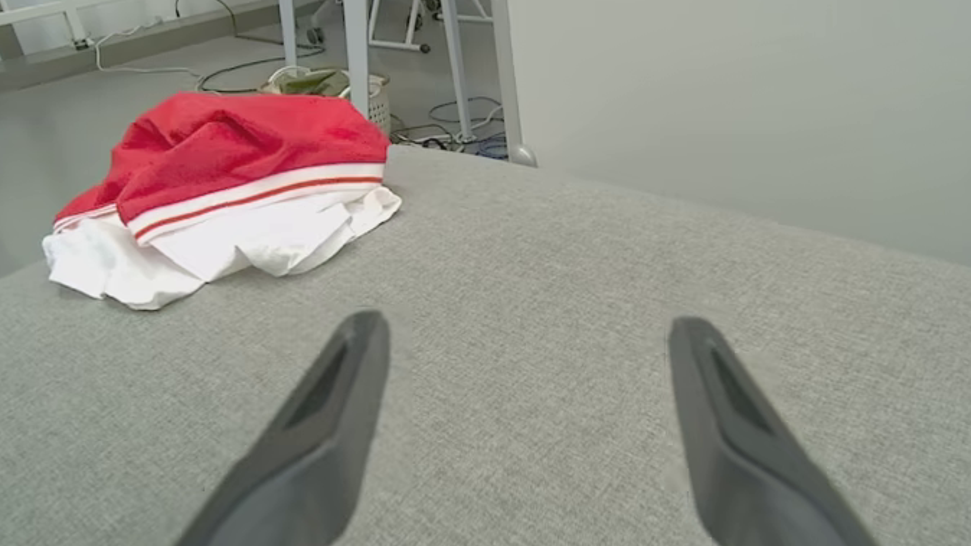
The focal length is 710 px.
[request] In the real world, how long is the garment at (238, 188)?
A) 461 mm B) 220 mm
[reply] B
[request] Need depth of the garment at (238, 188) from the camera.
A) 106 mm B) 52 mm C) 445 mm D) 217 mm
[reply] C
